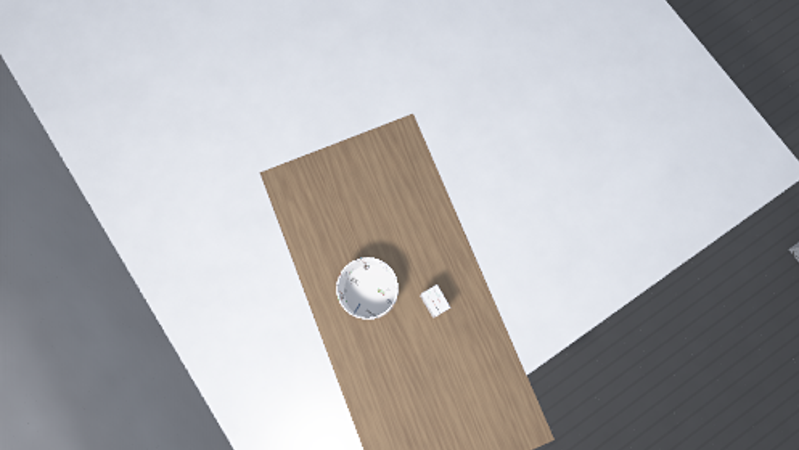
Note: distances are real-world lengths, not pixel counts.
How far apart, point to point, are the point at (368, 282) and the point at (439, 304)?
roughly 14.1 centimeters
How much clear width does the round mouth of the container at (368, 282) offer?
roughly 9.3 centimeters
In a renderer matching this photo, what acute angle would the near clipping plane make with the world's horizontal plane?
roughly 11°
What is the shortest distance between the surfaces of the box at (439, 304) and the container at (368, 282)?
roughly 3.7 centimeters
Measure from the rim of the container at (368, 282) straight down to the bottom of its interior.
roughly 7.7 centimeters
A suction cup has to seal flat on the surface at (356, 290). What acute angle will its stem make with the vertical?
roughly 0°
